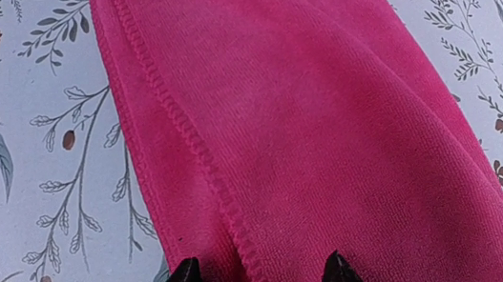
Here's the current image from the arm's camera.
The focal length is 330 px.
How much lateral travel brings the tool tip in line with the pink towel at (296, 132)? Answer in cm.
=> 1.3 right
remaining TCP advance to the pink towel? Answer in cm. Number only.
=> 4.2
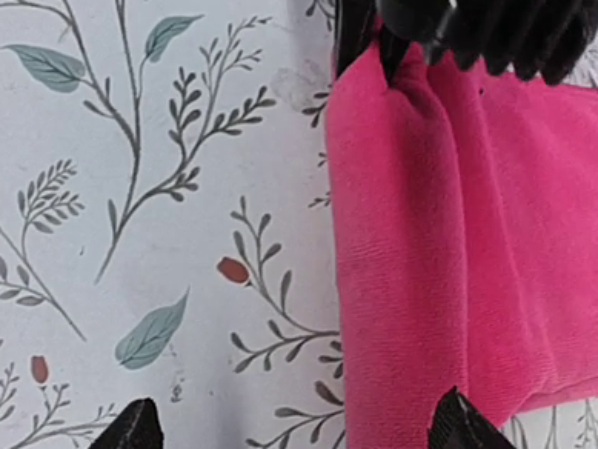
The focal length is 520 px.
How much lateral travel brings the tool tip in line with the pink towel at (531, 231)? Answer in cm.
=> 9.1 right
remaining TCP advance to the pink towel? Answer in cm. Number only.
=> 9.2
